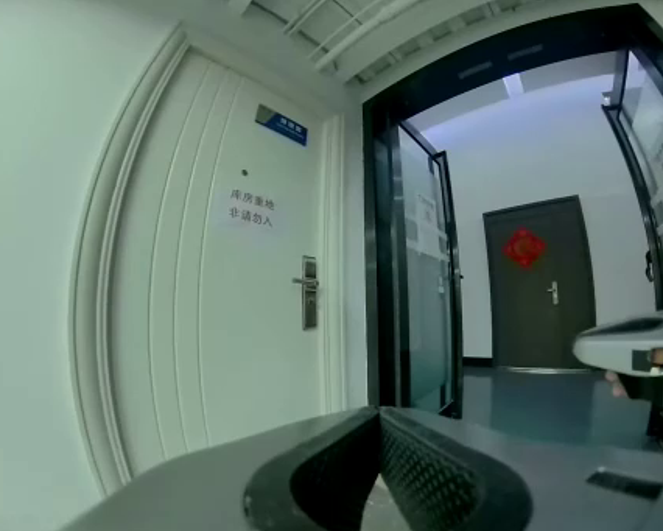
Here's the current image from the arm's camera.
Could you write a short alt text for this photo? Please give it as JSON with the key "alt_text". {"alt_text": "Wide-angle view of a white door with a Chinese paper notice, beside an open black-framed glass doorway leading to a dark door with a red decoration."}
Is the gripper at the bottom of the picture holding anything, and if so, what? Nothing that can be seen
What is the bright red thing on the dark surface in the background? It is a red, diamond-shaped festive decoration hung on a door.
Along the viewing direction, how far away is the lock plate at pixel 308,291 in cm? 110
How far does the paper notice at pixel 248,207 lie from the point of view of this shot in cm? 98
